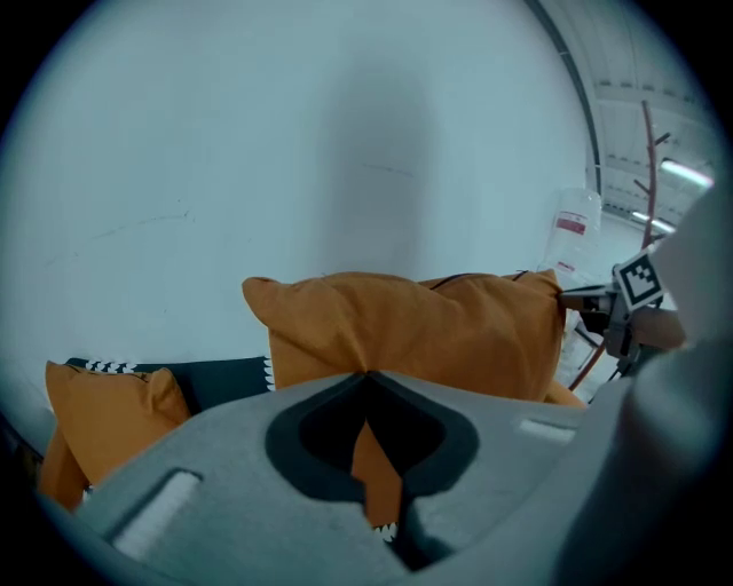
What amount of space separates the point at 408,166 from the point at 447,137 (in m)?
0.122

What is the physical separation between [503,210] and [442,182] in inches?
11.06

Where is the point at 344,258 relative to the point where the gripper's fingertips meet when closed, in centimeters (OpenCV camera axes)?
(-4.6, -11.2, 19.0)

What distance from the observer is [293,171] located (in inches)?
8.33

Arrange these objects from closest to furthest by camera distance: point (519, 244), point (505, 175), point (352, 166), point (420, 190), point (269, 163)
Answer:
1. point (269, 163)
2. point (352, 166)
3. point (420, 190)
4. point (505, 175)
5. point (519, 244)

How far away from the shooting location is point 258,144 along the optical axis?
176 millimetres

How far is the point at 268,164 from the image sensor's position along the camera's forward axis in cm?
19.5

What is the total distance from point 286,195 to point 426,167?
0.837 feet

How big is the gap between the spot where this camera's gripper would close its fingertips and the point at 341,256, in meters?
0.226

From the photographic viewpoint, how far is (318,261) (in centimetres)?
28.5

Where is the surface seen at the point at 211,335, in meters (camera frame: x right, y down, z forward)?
(-0.300, 0.087, 0.264)

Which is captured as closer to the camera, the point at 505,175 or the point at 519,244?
the point at 505,175

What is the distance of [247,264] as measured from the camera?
24.1 cm

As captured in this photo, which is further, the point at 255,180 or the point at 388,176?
the point at 388,176

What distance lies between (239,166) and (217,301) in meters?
0.220

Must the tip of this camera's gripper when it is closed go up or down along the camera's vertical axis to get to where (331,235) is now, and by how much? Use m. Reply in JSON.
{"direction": "up", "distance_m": 0.146}

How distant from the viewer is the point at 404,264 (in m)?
0.358

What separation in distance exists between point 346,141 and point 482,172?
0.339 meters

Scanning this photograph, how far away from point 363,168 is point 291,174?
112mm

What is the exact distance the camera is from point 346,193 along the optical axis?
0.253 metres

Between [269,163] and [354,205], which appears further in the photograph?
[354,205]

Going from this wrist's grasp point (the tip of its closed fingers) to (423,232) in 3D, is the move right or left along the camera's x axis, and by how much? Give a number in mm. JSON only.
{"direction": "right", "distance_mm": 112}

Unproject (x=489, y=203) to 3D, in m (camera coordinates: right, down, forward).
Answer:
(0.333, -0.238, 0.377)

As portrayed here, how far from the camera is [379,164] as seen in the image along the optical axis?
24.8cm

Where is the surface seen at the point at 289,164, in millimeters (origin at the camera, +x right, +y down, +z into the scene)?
(-111, -185, 206)

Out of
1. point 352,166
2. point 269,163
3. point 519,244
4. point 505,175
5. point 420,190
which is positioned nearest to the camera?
point 269,163

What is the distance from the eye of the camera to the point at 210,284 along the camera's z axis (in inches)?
8.98
